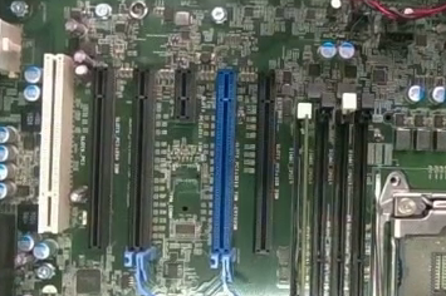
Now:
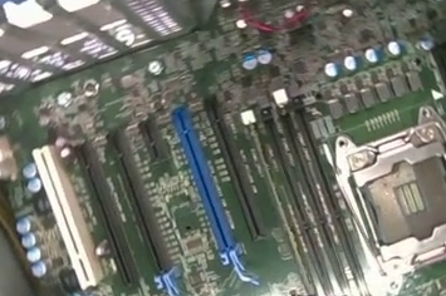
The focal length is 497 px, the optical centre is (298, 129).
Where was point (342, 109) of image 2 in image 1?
[409, 142]
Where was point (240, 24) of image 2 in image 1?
[334, 3]
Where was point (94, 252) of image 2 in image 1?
[69, 196]
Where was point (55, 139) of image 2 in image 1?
[76, 51]
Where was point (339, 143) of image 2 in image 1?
[391, 179]
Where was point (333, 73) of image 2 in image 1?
[416, 98]
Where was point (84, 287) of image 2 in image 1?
[41, 231]
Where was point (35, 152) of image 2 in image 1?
[47, 57]
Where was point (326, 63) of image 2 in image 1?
[411, 84]
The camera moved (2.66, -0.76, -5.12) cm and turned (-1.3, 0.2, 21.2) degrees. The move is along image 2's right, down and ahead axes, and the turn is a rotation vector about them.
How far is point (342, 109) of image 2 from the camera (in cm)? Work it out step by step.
Match in image 1: (409, 142)
Lens distortion: small
With the camera's turn undone = (409, 142) rotated by (1.3, -0.2, -21.2) degrees = (402, 90)
Shift in x = 402 - 342 = 60 px
Pixels from centre = 402 - 298 = 104 px
Depth = (focal length * move right - pixels from centre * move ahead) / shift = (497 * 2.66 - 104 * (-5.12)) / 60 = (1322.02 - (-532.48)) / 60 = 1854.5 / 60 = 30.9 cm
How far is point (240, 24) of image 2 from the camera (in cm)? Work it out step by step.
Match in image 1: (334, 3)
Lens distortion: small
With the camera's turn undone = (334, 3) rotated by (1.3, -0.2, -21.2) degrees = (282, -13)
Shift in x = 282 - 240 = 42 px
Pixels from centre = 282 - 298 = -16 px
Depth = (focal length * move right - pixels from centre * move ahead) / shift = (497 * 2.66 - (-16) * (-5.12)) / 42 = (1322.02 - 81.92) / 42 = 1240.1 / 42 = 29.5 cm
